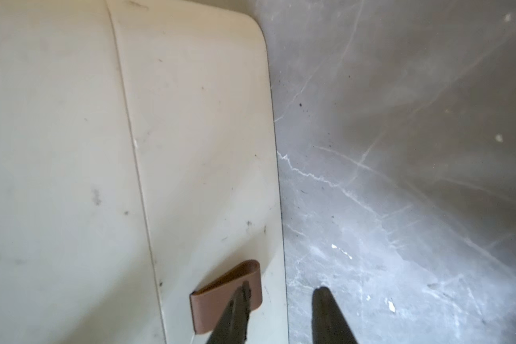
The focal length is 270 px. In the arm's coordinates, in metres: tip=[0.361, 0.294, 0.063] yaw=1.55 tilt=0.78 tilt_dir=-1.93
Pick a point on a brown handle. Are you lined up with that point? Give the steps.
Brown handle: pixel (210, 299)
Where the gripper would land, going straight down: (348, 239)
Error right in the picture ≈ -0.035 m
Error up in the picture ≈ -0.017 m
Picture right, in the arm's axes = (cos(yaw), sin(yaw)) = (cos(1.55), sin(1.55)) = (0.021, 1.000)
Picture up, in the arm's axes = (-sin(yaw), cos(yaw)) = (-1.000, 0.021)
Move = error right · picture right + error up · picture up = -0.035 · (0.021, 1.000) + (-0.017) · (-1.000, 0.021) = (0.016, -0.035) m
Goal = tip + move = (0.361, 0.294) + (0.016, -0.035) = (0.377, 0.259) m
Distance to move = √(0.016² + (-0.035)²) = 0.038 m
Lined up (within 0.02 m)? 0.038 ≥ 0.02, so no
